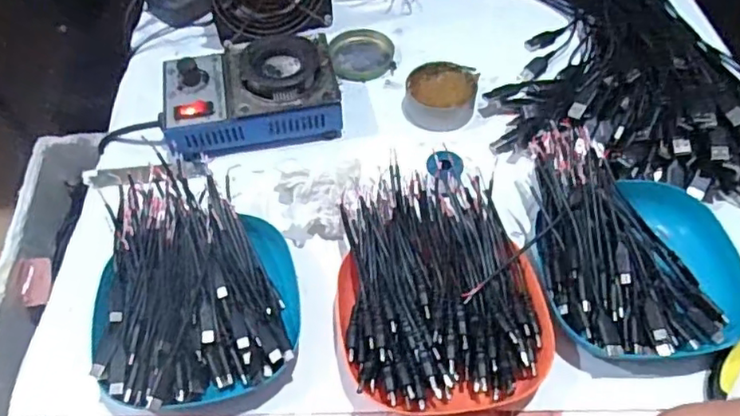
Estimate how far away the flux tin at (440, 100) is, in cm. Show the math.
Opposite edges: (402, 98), (476, 98)
True size ≈ 6.8 cm
Size in the image = 476 − 402 = 74 px
Focal length ≈ 600 px
Distance = focal length × true size / size in the image = 600 × 6.8 / 74 = 55.1 cm
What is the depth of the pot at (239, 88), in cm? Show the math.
Opposite edges: (159, 116), (340, 89)
True size ≈ 16.1 cm
Size in the image = √((340 − 159)² + (116 − 89)²) = 183 px
Distance = focal length × true size / size in the image = 600 × 16.1 / 183 = 52.8 cm
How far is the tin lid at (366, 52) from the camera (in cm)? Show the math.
Opposite edges: (328, 52), (394, 52)
True size ≈ 6.7 cm
Size in the image = 394 − 328 = 66 px
Distance = focal length × true size / size in the image = 600 × 6.7 / 66 = 60.9 cm
